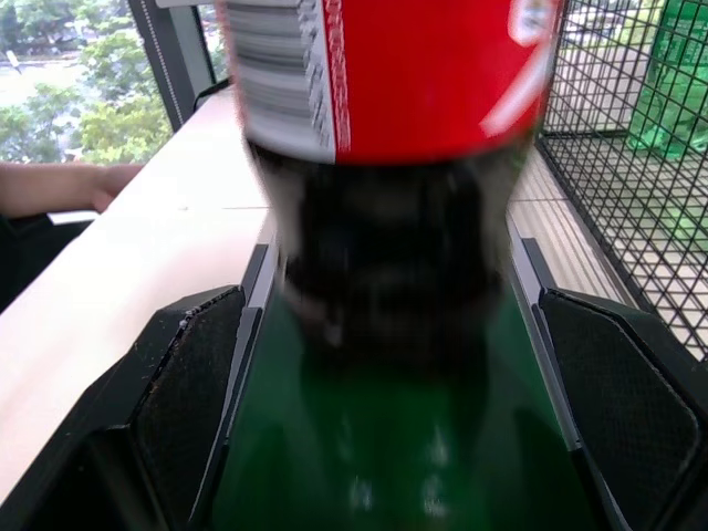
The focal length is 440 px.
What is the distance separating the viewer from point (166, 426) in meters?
0.062

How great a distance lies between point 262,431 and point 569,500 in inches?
2.32

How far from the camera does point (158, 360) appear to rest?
6.3 cm

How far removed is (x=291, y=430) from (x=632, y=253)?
247 mm

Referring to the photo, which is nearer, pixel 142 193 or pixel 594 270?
pixel 594 270

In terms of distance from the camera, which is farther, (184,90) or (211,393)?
(184,90)

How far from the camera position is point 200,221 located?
12.83 inches

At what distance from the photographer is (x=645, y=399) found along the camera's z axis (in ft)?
0.208

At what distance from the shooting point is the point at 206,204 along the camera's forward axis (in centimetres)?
34.6

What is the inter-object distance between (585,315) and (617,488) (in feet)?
0.095

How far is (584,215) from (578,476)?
248 mm

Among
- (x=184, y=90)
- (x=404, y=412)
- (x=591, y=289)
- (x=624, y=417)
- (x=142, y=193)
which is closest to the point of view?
(x=624, y=417)

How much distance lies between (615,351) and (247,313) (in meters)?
0.080

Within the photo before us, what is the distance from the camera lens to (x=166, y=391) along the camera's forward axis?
6.3cm

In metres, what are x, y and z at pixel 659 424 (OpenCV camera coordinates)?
(0.043, 0.022, 0.061)

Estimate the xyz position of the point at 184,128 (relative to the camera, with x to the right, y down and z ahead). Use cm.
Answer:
(-19.4, -15.8, 49.7)

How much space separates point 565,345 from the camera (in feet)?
0.283

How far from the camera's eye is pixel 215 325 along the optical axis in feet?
0.267

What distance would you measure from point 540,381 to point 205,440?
70 millimetres

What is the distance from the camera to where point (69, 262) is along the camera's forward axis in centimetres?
30.2

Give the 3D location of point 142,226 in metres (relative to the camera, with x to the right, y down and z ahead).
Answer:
(-0.161, -0.031, 0.330)

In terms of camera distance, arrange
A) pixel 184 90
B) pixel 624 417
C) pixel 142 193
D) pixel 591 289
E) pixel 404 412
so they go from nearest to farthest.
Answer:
pixel 624 417
pixel 404 412
pixel 591 289
pixel 142 193
pixel 184 90
